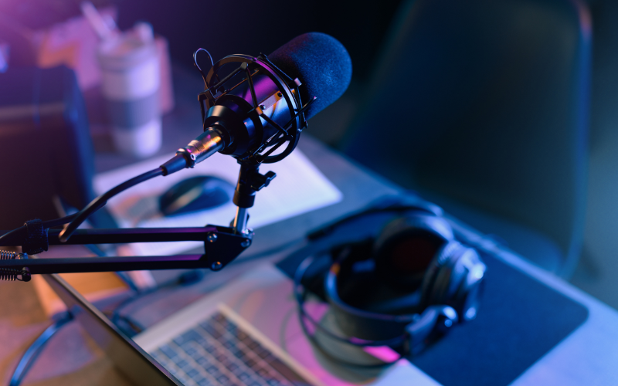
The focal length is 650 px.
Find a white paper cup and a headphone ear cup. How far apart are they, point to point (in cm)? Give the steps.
White paper cup: at (132, 91), depth ~ 91.2 cm
Headphone ear cup: at (409, 248), depth ~ 70.1 cm
Difference across the image ~ 40.8 cm
Depth difference = 91.2 - 70.1 = 21.1 cm
Total distance = sqrt(difference across the image**2 + depth difference**2) = sqrt(40.8**2 + 21.1**2) = 45.9 cm
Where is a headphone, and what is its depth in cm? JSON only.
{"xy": [396, 282], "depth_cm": 72.0}
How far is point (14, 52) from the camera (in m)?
1.065
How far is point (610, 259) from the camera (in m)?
1.220
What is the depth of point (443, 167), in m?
1.189
